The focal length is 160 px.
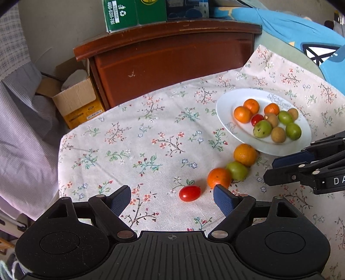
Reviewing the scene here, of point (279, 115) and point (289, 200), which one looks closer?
point (289, 200)

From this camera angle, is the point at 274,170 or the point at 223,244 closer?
the point at 223,244

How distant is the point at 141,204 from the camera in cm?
19.5

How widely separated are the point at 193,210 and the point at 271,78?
1.418 ft

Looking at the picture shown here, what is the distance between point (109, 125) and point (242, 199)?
283 mm

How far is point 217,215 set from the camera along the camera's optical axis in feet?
0.574

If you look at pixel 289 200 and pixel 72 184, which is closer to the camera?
pixel 289 200

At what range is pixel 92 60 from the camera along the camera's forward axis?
248 mm

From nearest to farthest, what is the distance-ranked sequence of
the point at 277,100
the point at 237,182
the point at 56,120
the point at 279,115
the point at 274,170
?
the point at 274,170 → the point at 237,182 → the point at 279,115 → the point at 277,100 → the point at 56,120

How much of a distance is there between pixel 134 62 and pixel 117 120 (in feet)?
0.411

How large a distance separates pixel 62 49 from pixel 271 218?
0.781m

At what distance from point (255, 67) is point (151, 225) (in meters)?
0.481

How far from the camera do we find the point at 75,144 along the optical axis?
0.279 meters

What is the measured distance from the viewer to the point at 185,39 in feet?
0.954

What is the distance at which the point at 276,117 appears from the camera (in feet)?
0.798

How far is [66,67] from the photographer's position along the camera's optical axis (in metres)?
0.509

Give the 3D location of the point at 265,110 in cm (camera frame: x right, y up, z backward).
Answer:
(17.9, 7.4, -27.0)

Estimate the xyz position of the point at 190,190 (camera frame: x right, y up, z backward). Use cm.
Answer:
(2.0, -4.9, -18.6)

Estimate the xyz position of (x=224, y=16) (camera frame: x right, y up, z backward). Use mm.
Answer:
(187, 483, -412)

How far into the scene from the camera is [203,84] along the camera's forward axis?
0.377m

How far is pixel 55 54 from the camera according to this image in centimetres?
44.9

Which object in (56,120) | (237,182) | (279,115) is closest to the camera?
(237,182)

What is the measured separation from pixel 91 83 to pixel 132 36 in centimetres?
20.9
